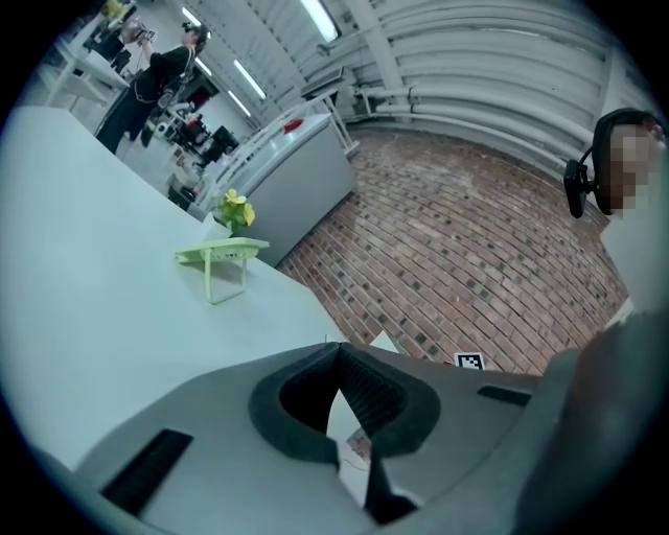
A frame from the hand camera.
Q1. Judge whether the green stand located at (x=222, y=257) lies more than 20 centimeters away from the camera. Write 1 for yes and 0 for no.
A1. 1

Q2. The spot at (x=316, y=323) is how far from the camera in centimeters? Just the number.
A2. 55.5

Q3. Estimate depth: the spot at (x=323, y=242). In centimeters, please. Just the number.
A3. 116.4

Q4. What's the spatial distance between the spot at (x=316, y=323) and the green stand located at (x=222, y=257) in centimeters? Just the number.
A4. 39.5

